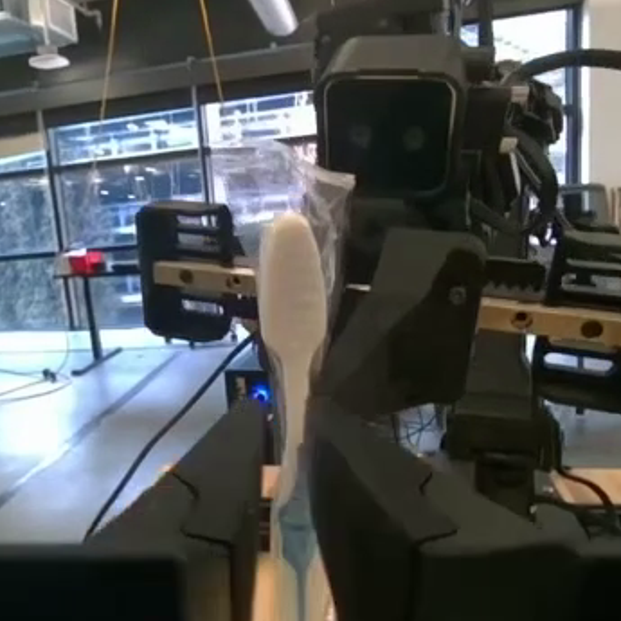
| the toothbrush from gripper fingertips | 1 inch. |
